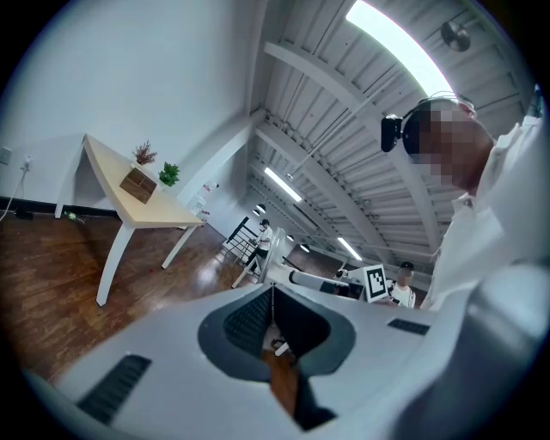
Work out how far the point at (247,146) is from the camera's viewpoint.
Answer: 317 centimetres
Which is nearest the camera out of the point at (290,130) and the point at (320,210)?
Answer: the point at (290,130)
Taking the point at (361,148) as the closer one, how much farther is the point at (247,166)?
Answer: 282 centimetres
